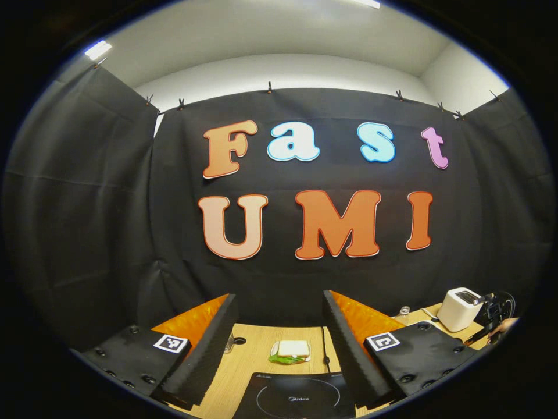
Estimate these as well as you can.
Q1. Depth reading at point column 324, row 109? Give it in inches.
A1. Point column 324, row 109 sits about 27.1 inches away.

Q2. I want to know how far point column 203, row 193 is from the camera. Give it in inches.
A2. About 28.1 inches from the camera.

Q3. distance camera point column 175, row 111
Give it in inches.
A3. It's roughly 29.7 inches from the lens.

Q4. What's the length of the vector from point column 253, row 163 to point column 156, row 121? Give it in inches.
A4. My estimate is 26.2 inches.

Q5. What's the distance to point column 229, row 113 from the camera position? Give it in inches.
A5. It's about 28.8 inches away.

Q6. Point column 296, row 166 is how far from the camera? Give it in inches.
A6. It's roughly 26.7 inches from the lens.

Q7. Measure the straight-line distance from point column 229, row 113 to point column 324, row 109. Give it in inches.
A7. Looks like 16.8 inches.

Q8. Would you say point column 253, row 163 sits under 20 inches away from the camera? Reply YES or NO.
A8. NO

